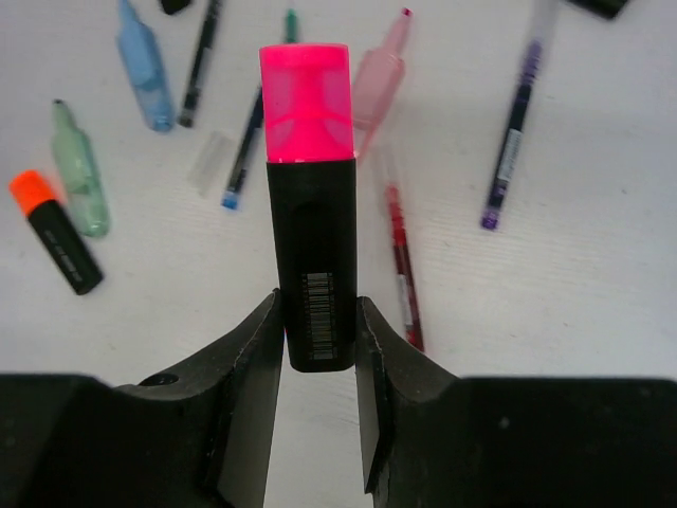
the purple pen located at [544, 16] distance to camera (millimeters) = 247
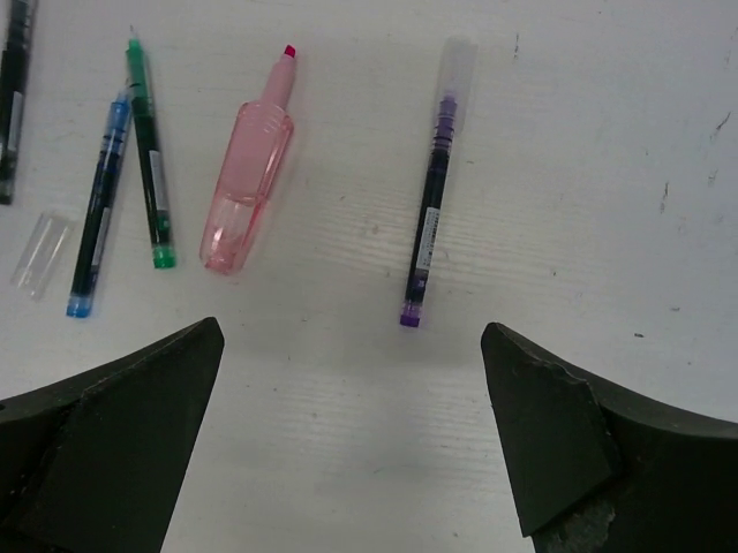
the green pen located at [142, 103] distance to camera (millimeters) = 222
